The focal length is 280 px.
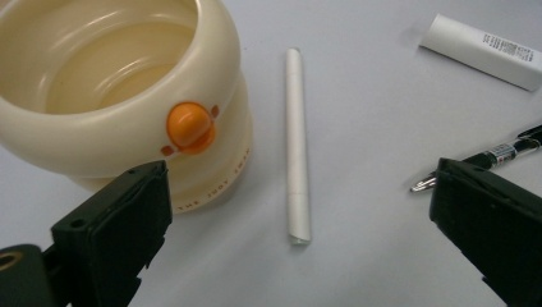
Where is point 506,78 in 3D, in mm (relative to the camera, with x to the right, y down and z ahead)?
(178, -57, 208)

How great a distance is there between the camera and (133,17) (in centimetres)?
14.3

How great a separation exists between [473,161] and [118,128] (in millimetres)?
198

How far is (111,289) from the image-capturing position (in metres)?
0.062

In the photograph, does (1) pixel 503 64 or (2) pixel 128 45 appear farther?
(1) pixel 503 64

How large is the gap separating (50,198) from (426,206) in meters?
0.242

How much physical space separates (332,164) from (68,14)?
0.165 metres

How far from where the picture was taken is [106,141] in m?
0.091

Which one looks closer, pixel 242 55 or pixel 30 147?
pixel 30 147

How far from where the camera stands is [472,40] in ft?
0.664

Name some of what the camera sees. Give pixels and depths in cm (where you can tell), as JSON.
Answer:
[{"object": "cream cup", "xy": [127, 96]}, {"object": "white stick", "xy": [297, 147], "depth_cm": 18.6}]

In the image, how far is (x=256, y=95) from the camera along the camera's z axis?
0.692 ft

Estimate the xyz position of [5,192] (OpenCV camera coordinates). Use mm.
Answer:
(-176, 26, 183)

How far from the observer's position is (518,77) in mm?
203

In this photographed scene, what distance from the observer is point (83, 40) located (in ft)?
0.454

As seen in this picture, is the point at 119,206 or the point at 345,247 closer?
the point at 119,206

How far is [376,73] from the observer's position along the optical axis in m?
0.218

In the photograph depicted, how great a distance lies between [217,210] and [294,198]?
49 millimetres
